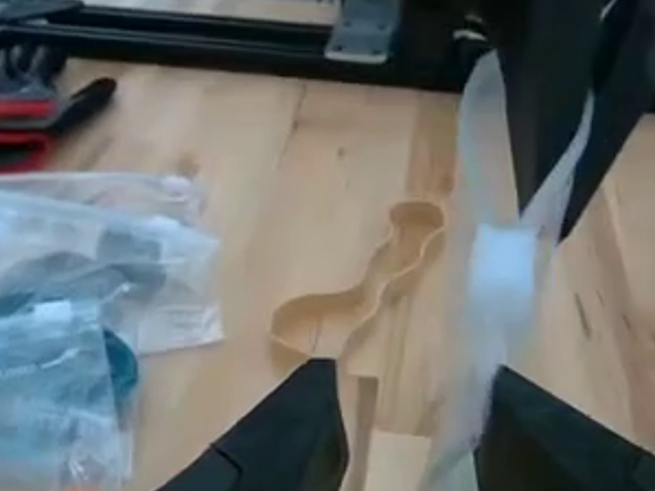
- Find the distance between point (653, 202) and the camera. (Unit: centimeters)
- 47.9 cm
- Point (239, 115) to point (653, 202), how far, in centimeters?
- 31.1 cm
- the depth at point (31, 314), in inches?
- 12.1 in
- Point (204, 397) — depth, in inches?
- 13.1 in
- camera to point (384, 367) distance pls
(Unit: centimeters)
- 35.1 cm
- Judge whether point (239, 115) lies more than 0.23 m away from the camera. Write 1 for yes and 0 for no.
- 1
